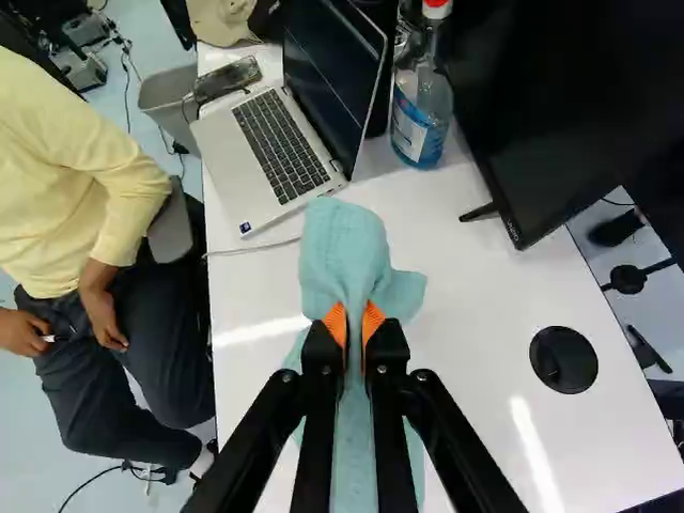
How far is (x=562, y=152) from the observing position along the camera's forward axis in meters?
0.253

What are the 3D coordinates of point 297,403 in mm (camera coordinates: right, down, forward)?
(-25, 64, 120)

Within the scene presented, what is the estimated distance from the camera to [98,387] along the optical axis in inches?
25.67

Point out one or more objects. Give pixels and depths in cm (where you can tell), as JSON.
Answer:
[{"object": "round black grommet", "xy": [563, 359], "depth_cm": 35.0}, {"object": "towel", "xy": [344, 250]}, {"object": "open laptop", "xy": [280, 140], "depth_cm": 50.2}, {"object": "spray bottle", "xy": [422, 111], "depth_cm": 36.7}, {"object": "monitor", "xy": [534, 118], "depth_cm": 27.6}]

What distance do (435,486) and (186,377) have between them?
56.8 centimetres

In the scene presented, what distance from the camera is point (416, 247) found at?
423 millimetres

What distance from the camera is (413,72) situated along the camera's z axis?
13.45 inches

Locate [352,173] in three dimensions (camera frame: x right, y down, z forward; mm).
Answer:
(0, -163, 451)

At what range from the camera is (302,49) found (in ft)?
1.455

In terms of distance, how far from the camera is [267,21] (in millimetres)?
582

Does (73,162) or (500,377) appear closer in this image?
(500,377)

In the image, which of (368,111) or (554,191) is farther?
(368,111)

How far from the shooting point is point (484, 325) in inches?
14.78

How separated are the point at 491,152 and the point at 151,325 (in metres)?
0.771

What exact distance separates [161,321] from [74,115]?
0.433 metres

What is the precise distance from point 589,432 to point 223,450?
0.447 meters

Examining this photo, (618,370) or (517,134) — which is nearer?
(517,134)

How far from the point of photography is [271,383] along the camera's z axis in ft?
0.397
